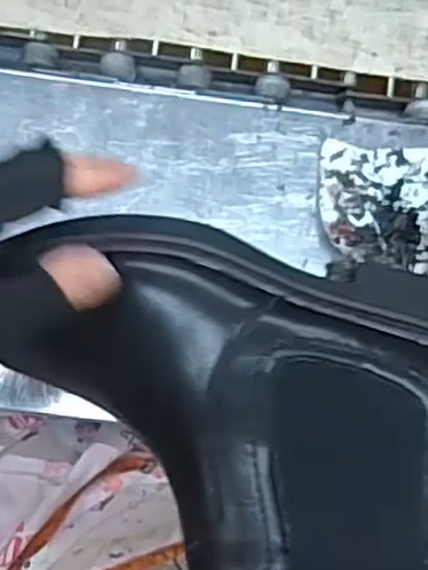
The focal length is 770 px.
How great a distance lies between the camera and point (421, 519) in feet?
0.98

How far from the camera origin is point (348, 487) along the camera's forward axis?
0.29 meters

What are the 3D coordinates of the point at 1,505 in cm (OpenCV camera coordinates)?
(-13.6, 14.2, 49.3)

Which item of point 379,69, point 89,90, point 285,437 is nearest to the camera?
point 285,437

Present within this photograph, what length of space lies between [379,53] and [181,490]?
39.8cm

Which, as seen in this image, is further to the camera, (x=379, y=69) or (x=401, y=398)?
(x=379, y=69)

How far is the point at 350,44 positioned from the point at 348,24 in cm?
1.5

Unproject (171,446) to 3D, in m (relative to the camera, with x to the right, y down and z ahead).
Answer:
(-0.018, 0.069, 0.326)

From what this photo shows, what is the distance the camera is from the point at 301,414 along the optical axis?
1.015 feet

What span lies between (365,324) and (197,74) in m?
0.31

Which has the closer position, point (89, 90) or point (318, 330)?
point (318, 330)

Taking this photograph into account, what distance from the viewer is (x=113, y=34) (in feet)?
1.87

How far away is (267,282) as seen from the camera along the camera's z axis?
1.098 ft

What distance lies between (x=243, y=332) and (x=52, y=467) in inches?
10.00

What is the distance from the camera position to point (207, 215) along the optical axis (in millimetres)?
526

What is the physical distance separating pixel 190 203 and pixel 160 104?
0.07 meters

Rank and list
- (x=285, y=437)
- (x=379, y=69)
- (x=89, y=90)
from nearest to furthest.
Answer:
(x=285, y=437) < (x=89, y=90) < (x=379, y=69)

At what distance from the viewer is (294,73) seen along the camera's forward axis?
0.58m

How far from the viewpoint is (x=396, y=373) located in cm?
31.9

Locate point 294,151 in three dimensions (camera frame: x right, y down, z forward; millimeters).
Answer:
(56, -93, 538)

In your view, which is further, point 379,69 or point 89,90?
point 379,69

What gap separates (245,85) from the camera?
1.895 ft
